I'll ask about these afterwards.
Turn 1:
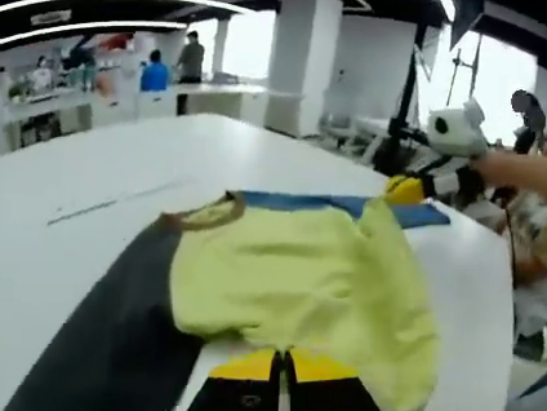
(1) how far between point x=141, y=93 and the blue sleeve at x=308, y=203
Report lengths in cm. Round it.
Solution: 219 cm
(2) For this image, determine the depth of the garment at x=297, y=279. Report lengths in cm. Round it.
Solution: 28 cm
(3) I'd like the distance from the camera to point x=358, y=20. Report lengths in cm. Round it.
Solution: 385 cm
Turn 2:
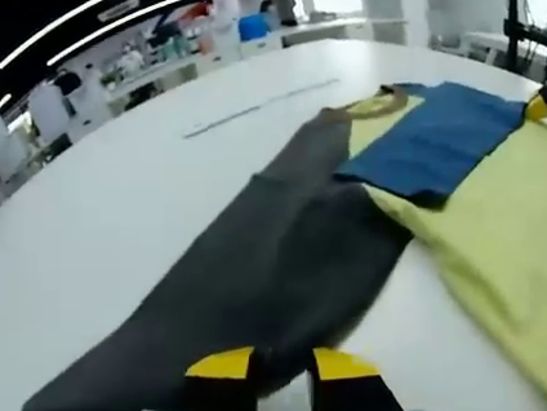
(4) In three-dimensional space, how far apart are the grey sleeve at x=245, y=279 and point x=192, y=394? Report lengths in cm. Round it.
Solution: 9 cm
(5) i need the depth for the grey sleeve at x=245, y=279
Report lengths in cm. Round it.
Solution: 16 cm
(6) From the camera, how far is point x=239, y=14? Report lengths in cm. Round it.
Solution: 480 cm
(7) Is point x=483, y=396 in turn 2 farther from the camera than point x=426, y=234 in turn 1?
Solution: no
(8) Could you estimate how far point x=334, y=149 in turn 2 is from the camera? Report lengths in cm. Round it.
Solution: 26 cm
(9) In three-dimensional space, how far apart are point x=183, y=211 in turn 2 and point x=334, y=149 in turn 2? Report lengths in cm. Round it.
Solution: 16 cm
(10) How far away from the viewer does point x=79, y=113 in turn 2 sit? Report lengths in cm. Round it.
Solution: 175 cm
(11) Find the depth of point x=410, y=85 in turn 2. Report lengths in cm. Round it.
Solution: 35 cm
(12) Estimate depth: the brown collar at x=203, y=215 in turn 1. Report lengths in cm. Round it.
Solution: 37 cm
